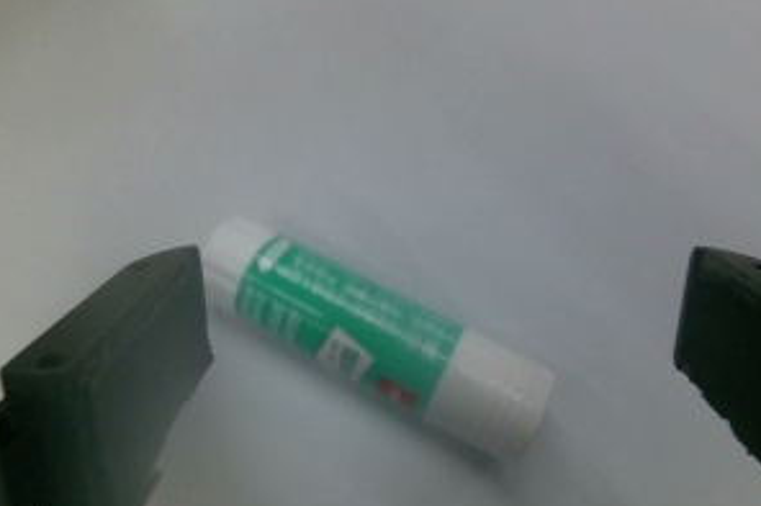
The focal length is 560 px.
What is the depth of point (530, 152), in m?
0.190
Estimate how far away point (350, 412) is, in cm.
15.4
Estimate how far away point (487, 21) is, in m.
0.213
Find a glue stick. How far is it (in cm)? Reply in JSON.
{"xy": [461, 381], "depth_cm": 13.3}
